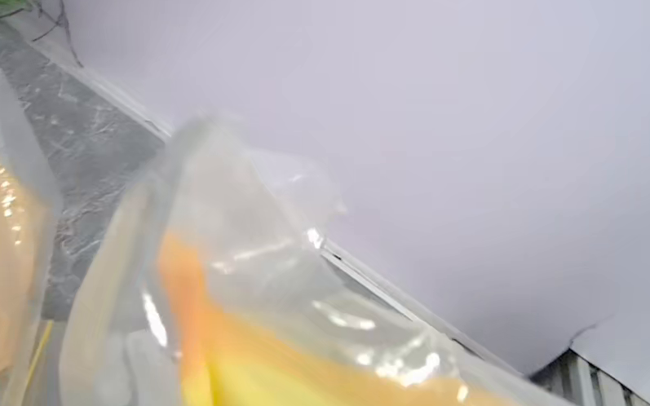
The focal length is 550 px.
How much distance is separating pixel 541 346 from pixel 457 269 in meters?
0.083

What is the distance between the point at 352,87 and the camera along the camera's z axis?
0.341 meters

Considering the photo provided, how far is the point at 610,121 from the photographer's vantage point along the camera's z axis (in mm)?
326

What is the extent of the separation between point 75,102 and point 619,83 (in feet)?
1.000

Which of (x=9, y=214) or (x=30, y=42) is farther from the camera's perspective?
(x=30, y=42)

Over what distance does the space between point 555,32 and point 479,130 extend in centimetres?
6.2

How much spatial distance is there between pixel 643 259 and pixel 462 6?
185 millimetres

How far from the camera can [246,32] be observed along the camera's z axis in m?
0.342

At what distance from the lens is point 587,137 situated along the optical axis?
0.332 metres

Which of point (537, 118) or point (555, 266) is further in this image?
point (555, 266)

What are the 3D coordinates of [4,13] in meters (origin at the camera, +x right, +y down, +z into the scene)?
(-0.210, -0.116, 0.333)

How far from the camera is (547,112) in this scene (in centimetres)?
32.8

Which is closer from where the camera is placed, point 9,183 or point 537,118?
point 9,183

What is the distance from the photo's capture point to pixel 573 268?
374mm

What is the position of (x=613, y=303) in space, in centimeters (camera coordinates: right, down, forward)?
(18.2, 6.1, 38.4)

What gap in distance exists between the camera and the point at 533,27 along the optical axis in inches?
12.19

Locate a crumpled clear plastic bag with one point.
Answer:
(356,391)

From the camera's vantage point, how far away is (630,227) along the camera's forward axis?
13.96 inches
